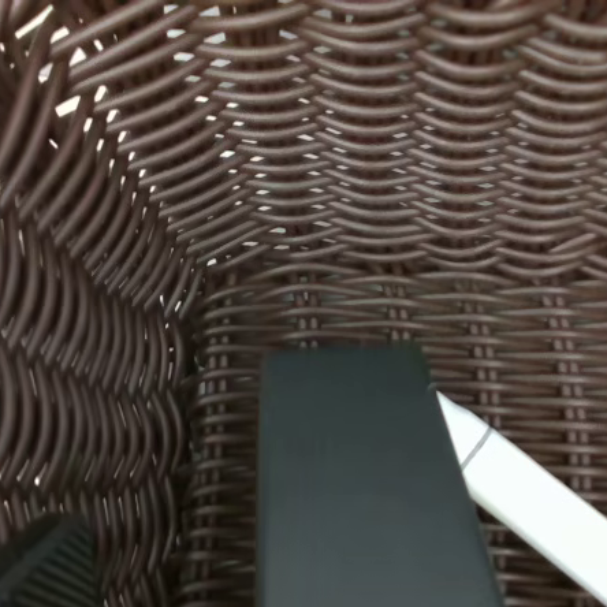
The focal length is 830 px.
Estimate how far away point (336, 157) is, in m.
0.187
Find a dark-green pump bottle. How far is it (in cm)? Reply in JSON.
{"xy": [364, 492], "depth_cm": 13.0}
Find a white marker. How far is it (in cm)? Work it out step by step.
Position in the image: (550, 513)
Endpoints: (526, 543), (570, 489)
Span in the image = sqrt((570 - 526)^2 + (543 - 489)^2) = 70 px
Real span ≈ 1.6 cm
Depth = focal length * real span / span in the image = 830 * 1.6 / 70 = 19.0 cm
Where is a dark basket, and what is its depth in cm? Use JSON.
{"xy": [454, 164], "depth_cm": 18.7}
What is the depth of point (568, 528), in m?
0.188
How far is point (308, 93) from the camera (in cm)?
16.9
